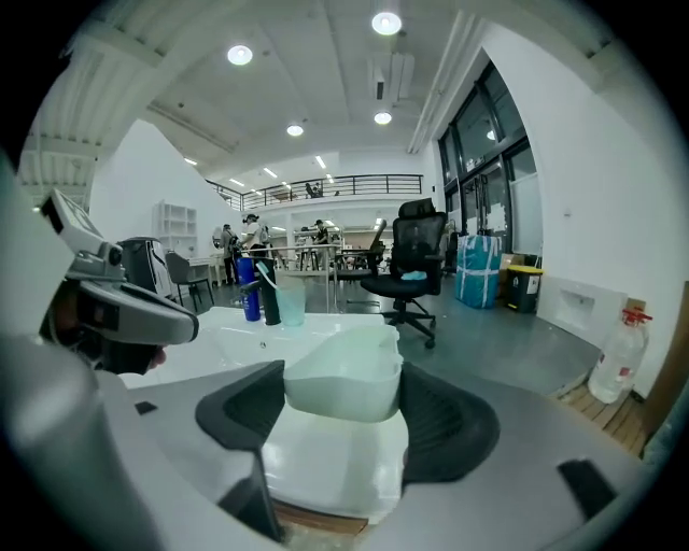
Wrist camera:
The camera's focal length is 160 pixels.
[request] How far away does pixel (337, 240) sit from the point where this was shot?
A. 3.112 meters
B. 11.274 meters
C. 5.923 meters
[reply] C
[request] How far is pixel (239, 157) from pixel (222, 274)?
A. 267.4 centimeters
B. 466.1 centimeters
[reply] B
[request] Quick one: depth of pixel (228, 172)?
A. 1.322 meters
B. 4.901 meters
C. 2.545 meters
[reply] B
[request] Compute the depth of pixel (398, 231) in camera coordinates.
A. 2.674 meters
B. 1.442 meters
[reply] B
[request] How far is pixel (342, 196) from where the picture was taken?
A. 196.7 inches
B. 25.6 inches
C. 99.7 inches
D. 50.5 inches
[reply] A
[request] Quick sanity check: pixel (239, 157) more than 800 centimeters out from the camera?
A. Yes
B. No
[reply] B
